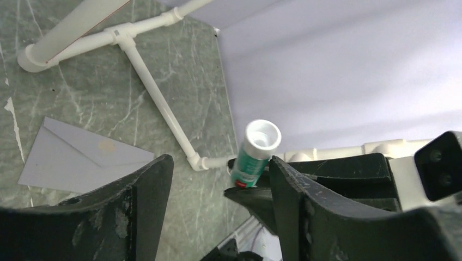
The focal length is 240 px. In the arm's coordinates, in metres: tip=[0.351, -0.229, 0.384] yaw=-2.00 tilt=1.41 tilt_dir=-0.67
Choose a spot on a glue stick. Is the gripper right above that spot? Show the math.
Glue stick: at (262, 141)
Where the gripper would land: (220, 159)
Offset right in the picture ≈ -0.002 m
Offset up in the picture ≈ 0.006 m
Picture right, in the arm's axes = (cos(yaw), sin(yaw)) = (cos(-2.00), sin(-2.00)) = (-0.416, -0.909)
Picture up, in the arm's axes = (-sin(yaw), cos(yaw)) = (0.909, -0.416)
Move = offset right × picture right + offset up × picture up = -0.002 × (-0.416, -0.909) + 0.006 × (0.909, -0.416) = (0.006, -0.001) m
Target = tip + move = (0.351, -0.229) + (0.006, -0.001) = (0.357, -0.230) m
Distance to move = √(0.006² + (-0.001)²) = 0.006 m
Lined up (within 0.02 m)? 0.006 < 0.02, so yes
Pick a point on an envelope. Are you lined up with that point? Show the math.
Envelope: at (77, 160)
Where the gripper would land: (220, 159)
Offset right in the picture ≈ 0.066 m (measured parallel to the ground, though from here the point appears left of the landing spot)
Offset up in the picture ≈ 0.067 m
Picture right, in the arm's axes = (cos(yaw), sin(yaw)) = (cos(-2.00), sin(-2.00)) = (-0.416, -0.909)
Picture up, in the arm's axes = (-sin(yaw), cos(yaw)) = (0.909, -0.416)
Move = offset right × picture right + offset up × picture up = 0.066 × (-0.416, -0.909) + 0.067 × (0.909, -0.416) = (0.033, -0.088) m
Target = tip + move = (0.351, -0.229) + (0.033, -0.088) = (0.384, -0.317) m
Distance to move = √(0.033² + (-0.088)²) = 0.094 m
Lined up (within 0.02 m)? 0.094 ≥ 0.02, so no
